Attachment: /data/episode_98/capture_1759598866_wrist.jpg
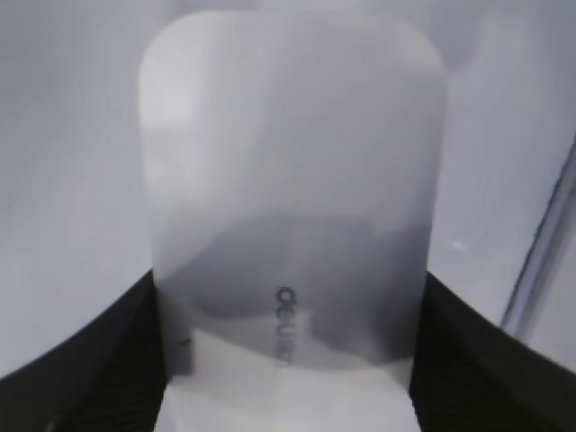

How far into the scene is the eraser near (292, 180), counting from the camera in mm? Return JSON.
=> {"value_mm": 97}
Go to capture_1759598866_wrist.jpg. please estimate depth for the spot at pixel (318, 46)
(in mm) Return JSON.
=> {"value_mm": 92}
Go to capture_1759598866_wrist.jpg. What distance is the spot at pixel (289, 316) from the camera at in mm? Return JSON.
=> {"value_mm": 106}
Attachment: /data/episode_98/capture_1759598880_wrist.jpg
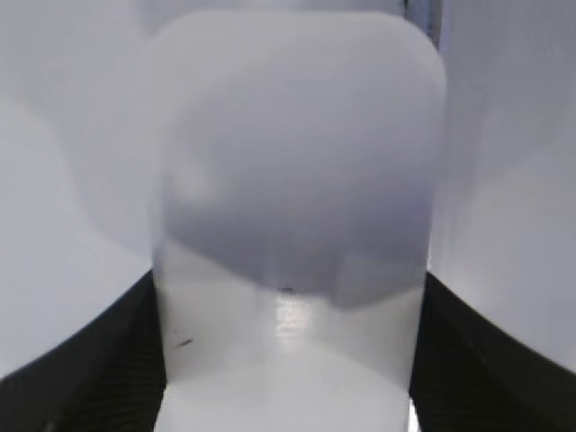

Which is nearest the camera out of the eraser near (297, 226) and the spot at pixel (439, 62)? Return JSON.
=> {"value": "eraser near (297, 226)"}
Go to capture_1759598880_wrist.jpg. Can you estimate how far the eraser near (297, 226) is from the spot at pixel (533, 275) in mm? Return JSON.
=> {"value_mm": 167}
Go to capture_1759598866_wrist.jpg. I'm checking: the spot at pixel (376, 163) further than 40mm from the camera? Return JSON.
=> {"value": true}
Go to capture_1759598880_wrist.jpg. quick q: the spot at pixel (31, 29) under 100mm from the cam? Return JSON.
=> {"value": false}
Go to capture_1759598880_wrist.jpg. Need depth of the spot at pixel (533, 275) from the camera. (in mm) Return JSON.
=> {"value_mm": 216}
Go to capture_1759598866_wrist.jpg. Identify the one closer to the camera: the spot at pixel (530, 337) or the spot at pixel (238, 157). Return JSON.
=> {"value": "spot at pixel (238, 157)"}
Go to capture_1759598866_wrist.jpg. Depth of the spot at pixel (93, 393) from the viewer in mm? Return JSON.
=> {"value_mm": 69}
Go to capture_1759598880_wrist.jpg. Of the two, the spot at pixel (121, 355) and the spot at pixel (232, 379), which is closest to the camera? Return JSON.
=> {"value": "spot at pixel (121, 355)"}
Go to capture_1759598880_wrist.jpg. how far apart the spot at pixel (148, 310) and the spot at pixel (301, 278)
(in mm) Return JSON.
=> {"value_mm": 34}
